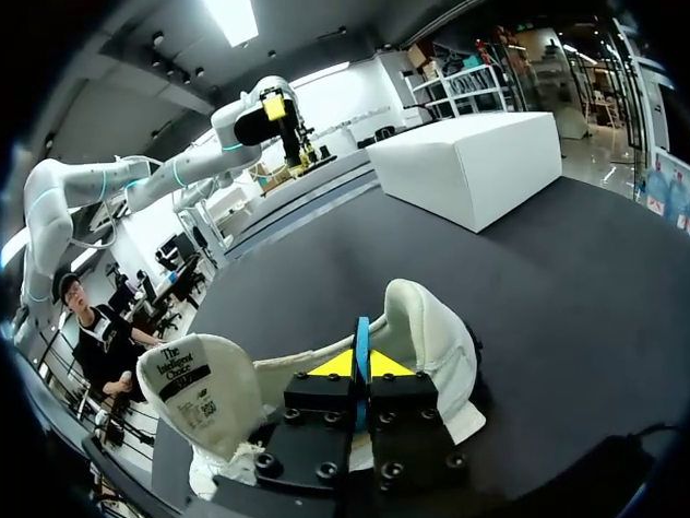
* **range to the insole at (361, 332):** 0.121m
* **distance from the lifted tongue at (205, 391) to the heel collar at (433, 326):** 0.129m
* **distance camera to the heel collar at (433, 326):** 0.091m
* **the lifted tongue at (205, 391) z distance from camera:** 0.098m
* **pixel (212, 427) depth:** 0.097m
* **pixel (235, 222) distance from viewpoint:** 3.999m
